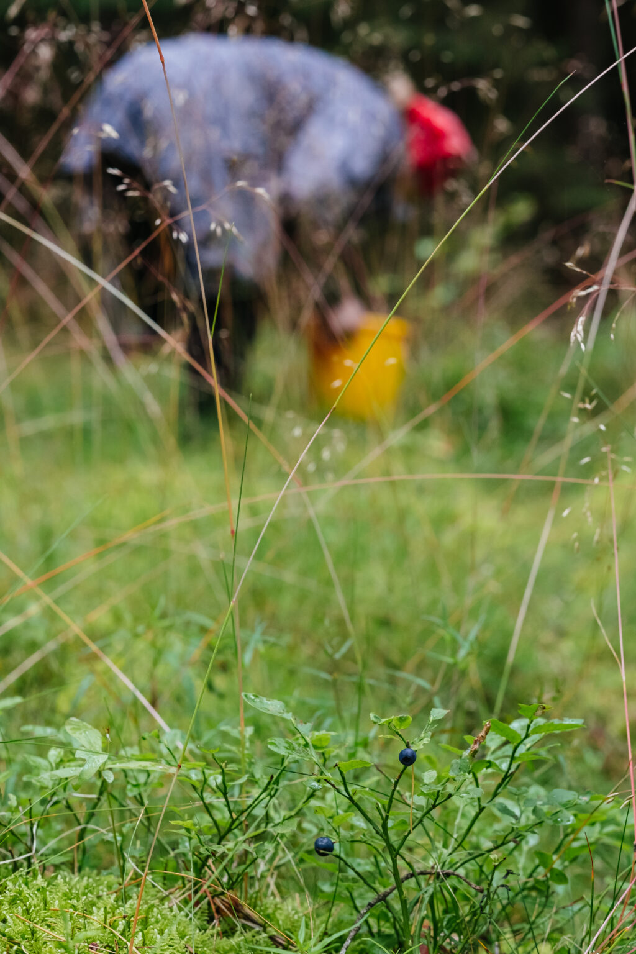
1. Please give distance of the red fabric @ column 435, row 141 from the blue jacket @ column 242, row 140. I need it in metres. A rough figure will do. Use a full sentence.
The segment joining the red fabric @ column 435, row 141 and the blue jacket @ column 242, row 140 has a length of 0.43 metres.
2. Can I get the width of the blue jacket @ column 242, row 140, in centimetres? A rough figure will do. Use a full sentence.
The breadth of the blue jacket @ column 242, row 140 is about 69 centimetres.
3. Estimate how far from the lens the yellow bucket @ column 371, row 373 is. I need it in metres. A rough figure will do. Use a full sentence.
In camera coordinates, the yellow bucket @ column 371, row 373 has a depth of 2.64 metres.
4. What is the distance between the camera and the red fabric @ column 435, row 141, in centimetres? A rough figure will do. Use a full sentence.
The estimated depth of the red fabric @ column 435, row 141 from the camera is 234 centimetres.
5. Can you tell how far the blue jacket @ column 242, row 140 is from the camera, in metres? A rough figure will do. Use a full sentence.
The camera sees the blue jacket @ column 242, row 140 at a depth of 2.28 metres.
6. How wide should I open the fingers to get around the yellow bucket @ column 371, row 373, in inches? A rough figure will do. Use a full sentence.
The breadth of the yellow bucket @ column 371, row 373 is about 11 inches.
